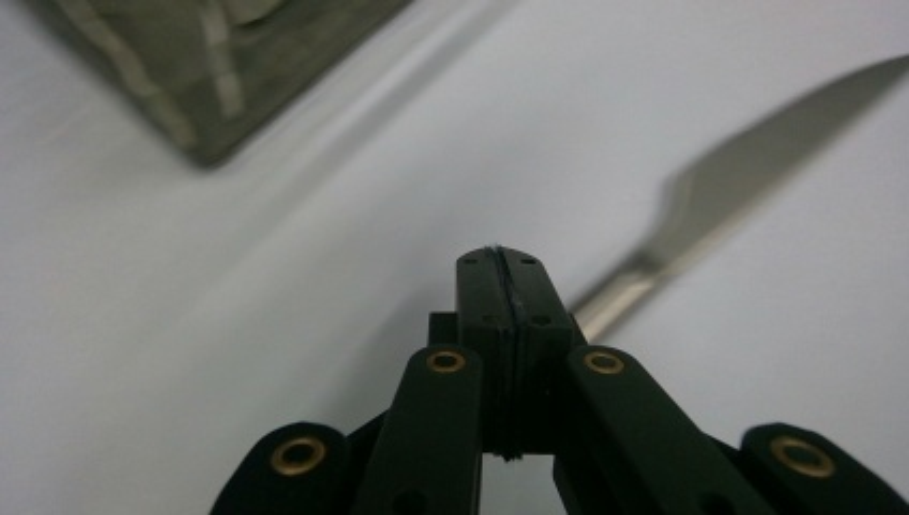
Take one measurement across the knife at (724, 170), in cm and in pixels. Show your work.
Physical span ≈ 2.2 cm
Edges: (707, 150), (755, 205)
Span in pixels = √((755 − 707)² + (205 − 150)²) = 73 px
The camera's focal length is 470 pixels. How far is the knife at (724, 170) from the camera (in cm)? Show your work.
Distance from the camera = focal length × physical span / span in pixels = 470 × 2.2 / 73 = 14.2 cm
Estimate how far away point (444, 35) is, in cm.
17.0
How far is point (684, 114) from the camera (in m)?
0.15
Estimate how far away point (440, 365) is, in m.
0.07
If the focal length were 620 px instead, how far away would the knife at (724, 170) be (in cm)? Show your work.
Distance from the camera = focal length × physical span / span in pixels = 620 × 2.2 / 73 = 18.7 cm
